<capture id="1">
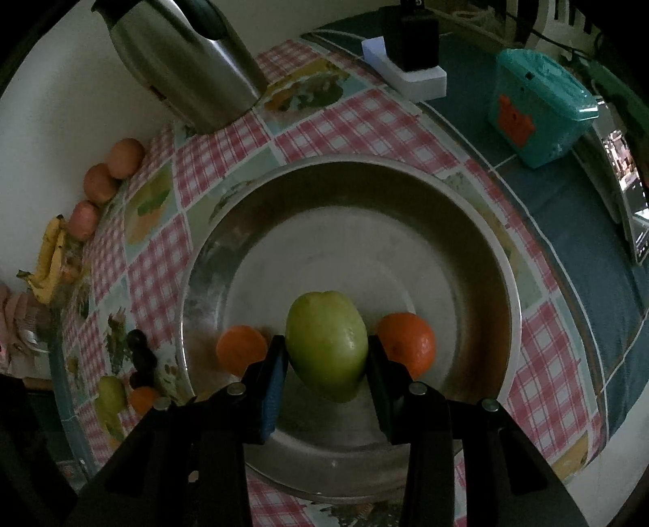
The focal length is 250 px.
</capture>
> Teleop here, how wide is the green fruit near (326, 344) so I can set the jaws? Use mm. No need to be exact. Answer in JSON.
{"value_mm": 37}
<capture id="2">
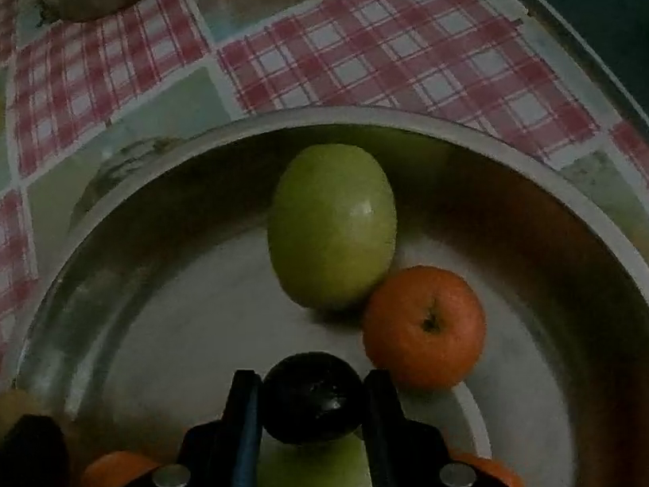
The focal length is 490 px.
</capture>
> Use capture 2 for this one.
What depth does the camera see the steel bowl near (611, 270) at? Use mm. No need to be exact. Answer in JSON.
{"value_mm": 119}
